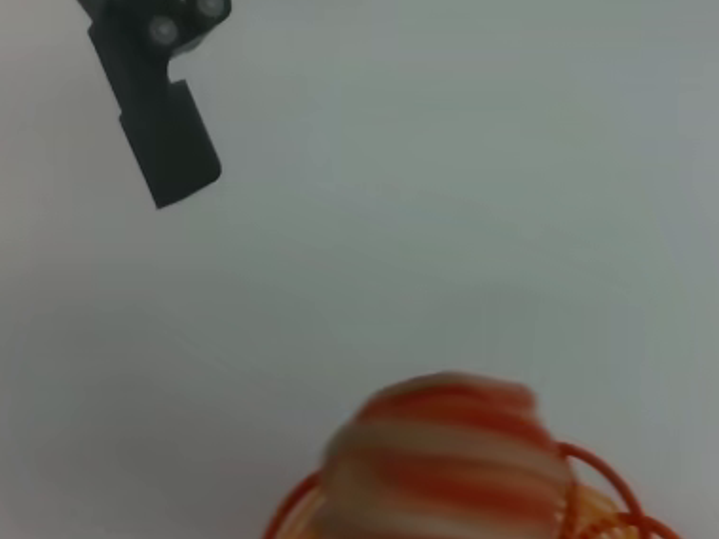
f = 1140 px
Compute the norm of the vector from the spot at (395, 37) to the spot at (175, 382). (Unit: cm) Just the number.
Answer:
15.7
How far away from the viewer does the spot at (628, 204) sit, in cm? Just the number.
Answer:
39.5
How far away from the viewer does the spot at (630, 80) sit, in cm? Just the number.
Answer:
42.5
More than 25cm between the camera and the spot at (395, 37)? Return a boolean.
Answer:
True
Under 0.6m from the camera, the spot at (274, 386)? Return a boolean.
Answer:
True
